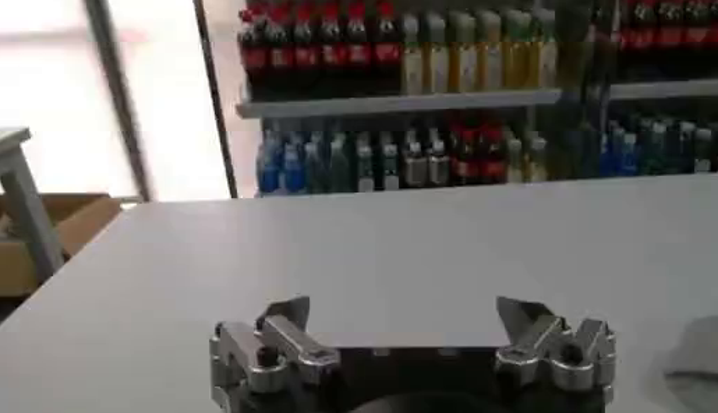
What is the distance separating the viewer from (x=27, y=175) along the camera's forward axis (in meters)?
0.984

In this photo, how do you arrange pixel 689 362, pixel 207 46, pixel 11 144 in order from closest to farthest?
pixel 689 362, pixel 11 144, pixel 207 46

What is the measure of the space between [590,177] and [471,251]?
954mm

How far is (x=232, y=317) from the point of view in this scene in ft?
1.194

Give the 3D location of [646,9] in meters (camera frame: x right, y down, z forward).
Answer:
(0.757, -0.519, 1.157)

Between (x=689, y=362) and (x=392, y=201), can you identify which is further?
(x=392, y=201)

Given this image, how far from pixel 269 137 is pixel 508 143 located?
73.7cm

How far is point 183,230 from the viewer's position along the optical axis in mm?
497

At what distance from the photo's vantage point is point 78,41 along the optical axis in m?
1.872

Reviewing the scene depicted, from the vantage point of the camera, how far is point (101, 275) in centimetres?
43.1

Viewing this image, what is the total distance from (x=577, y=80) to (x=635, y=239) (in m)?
0.856

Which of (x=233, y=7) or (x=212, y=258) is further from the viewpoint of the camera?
(x=233, y=7)

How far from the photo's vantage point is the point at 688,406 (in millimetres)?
261

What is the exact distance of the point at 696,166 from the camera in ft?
4.264

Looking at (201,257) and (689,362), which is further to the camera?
(201,257)

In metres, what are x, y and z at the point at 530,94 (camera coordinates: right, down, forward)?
(0.465, -0.304, 1.216)

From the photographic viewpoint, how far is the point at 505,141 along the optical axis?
1.307 metres

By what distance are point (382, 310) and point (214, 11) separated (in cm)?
158.9

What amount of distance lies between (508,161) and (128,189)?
5.608ft

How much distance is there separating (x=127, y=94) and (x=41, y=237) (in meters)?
1.099

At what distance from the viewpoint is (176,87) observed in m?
1.931

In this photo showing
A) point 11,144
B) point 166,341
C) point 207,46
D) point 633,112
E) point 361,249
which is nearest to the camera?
point 166,341

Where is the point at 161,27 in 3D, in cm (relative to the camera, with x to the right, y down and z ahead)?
(-78.3, -71.0, 182.8)
